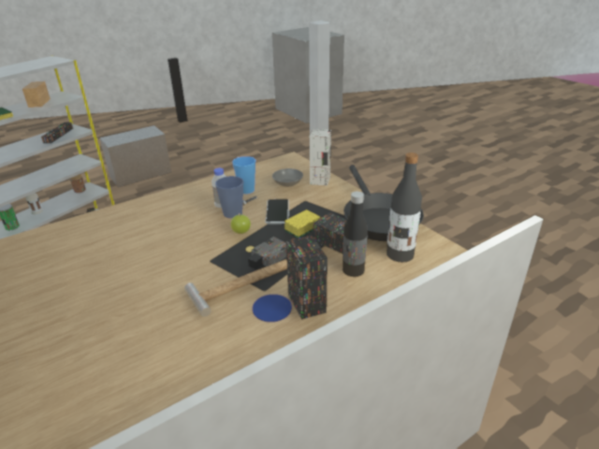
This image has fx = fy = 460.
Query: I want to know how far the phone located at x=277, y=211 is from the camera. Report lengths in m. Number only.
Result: 1.50
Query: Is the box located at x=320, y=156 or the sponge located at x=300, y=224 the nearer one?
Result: sponge
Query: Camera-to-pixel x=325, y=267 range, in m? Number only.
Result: 1.04
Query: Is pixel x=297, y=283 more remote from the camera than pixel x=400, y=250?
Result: no
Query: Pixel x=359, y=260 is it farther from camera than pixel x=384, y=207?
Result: no
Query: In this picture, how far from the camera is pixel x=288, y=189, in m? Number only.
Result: 1.65
